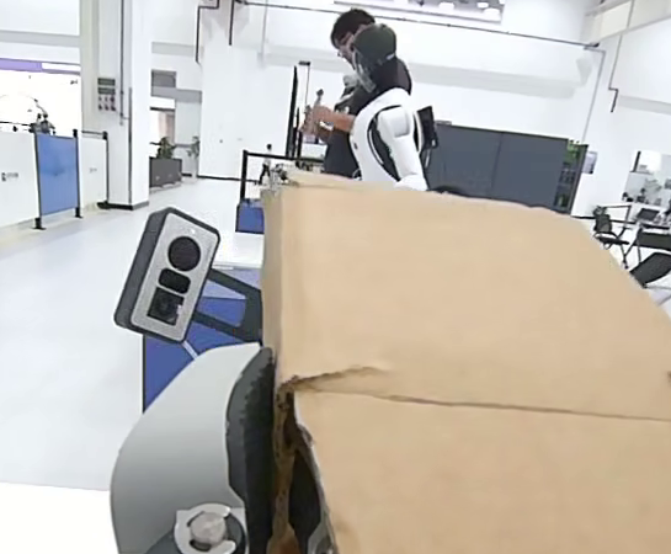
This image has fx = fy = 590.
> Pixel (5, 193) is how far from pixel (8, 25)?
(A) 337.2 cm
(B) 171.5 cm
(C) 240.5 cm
A
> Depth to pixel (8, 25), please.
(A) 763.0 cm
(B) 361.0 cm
A
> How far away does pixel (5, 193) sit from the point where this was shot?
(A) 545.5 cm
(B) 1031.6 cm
A
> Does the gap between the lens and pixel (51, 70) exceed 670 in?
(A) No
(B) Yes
A
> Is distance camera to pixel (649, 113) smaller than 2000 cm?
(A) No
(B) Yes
B
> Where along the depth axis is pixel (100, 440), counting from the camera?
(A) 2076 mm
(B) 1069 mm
A
